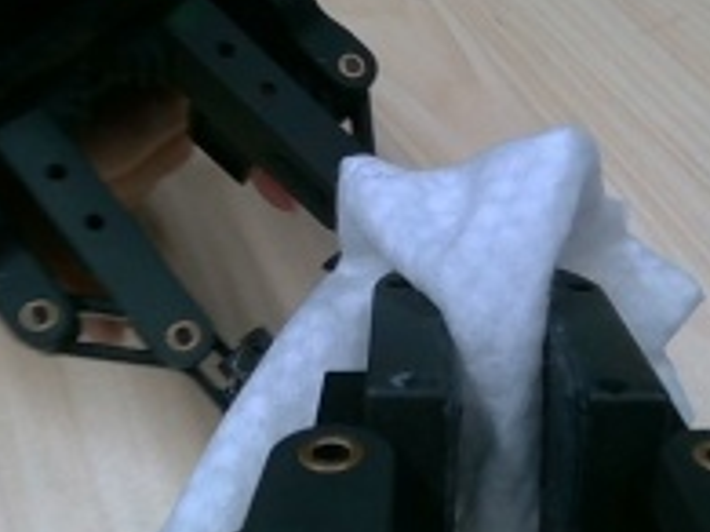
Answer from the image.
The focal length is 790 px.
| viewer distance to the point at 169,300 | 13.2 centimeters |
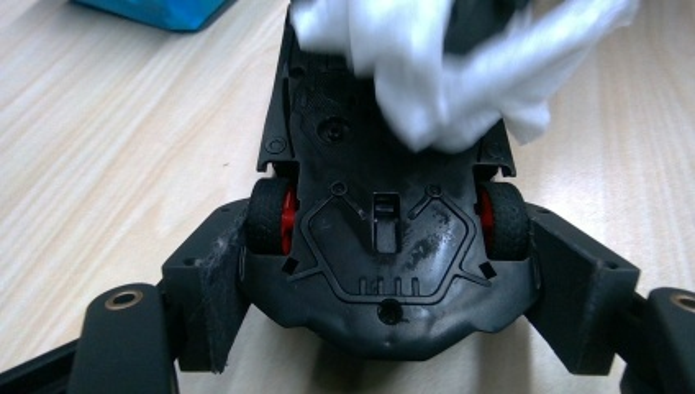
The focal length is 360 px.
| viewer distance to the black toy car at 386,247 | 7.5 centimeters |
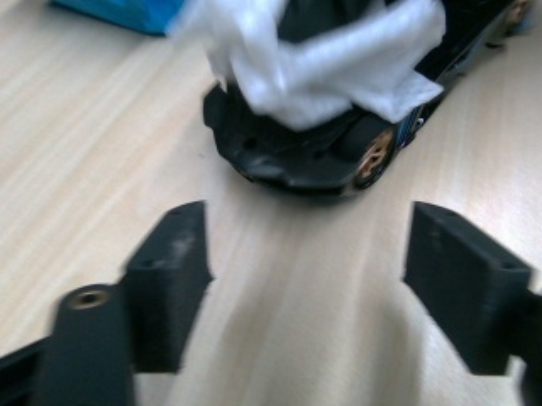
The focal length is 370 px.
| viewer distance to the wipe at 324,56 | 9.4 centimeters |
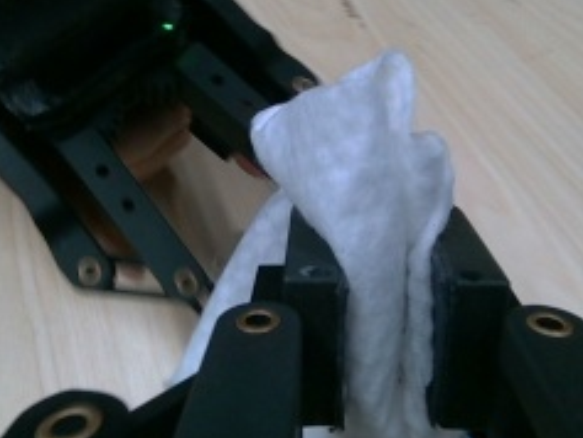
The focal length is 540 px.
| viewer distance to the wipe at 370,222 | 8.2 centimeters |
